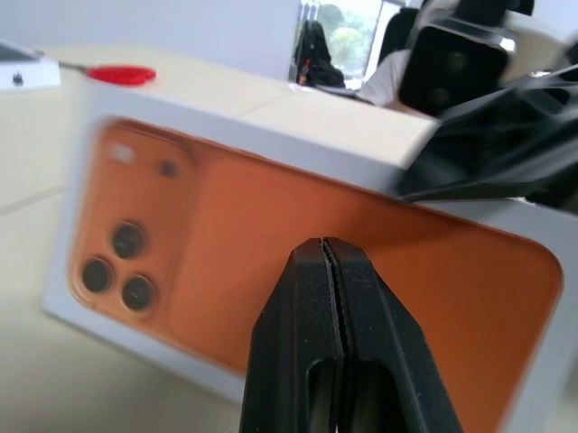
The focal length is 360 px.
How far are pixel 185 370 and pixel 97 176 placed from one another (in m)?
0.077

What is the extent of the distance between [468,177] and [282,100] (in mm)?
509

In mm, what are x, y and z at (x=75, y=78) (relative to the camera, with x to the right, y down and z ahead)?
(-295, -193, 483)

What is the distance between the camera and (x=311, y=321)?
61 millimetres

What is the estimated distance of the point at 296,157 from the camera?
111 mm

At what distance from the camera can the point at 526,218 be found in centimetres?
9.6

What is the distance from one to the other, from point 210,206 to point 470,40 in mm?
119

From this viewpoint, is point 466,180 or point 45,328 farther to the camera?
point 45,328

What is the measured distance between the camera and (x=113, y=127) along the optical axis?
4.78 inches

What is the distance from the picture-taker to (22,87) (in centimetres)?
39.2

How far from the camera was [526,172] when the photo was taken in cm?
8.9

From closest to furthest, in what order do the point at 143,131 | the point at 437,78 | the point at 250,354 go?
the point at 250,354 < the point at 143,131 < the point at 437,78

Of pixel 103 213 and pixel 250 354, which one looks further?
pixel 103 213

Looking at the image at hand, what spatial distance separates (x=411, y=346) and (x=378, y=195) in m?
0.054

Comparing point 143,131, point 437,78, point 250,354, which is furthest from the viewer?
point 437,78

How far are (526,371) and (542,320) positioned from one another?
1.5 cm

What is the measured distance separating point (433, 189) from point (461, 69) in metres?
0.083

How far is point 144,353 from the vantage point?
5.19 inches

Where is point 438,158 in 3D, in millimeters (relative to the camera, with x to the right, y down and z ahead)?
(41, -16, 98)

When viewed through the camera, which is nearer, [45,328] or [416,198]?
[416,198]

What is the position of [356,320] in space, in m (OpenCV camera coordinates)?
(0.012, 0.018, 0.062)

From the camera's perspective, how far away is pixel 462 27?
0.141 metres

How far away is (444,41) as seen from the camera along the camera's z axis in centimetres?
14.3
